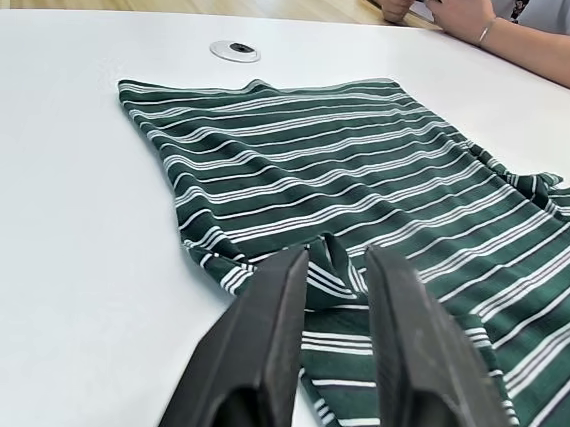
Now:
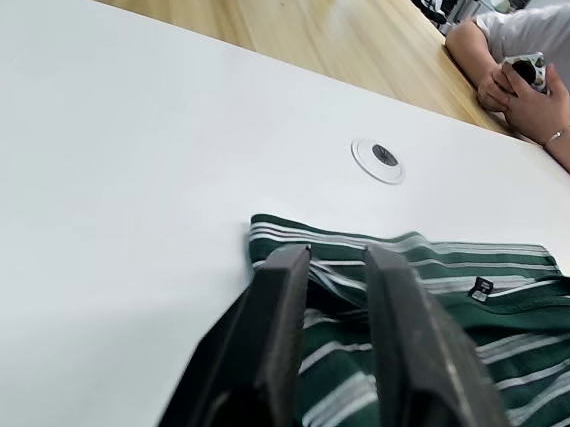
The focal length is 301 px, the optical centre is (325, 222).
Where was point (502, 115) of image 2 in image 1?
[394, 15]
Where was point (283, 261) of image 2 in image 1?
on the gripper
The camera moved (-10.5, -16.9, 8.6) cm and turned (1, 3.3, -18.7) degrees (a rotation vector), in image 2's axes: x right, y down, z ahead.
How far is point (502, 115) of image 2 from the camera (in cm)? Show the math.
Same point in image 1: (394, 15)
Lens distortion: small
Corrected for the turn = (394, 15) rotated by (-1, -3.3, 18.7) degrees = (435, 55)
Disparity in x = 435 − 502 = -67 px
Pixels from centre = 435 − 325 = 110 px
Depth = (focal length × move right − pixels from centre × move ahead) / disparity = (301 × (-10.5) − 110 × 8.6) / (-67) = (-3160.5 − 946) / (-67) = -4106.5 / (-67) = 61.3 cm
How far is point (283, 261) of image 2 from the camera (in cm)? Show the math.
Same point in image 1: it moves with the camera, so can't triangulate
Depth ≈ 8.2 cm
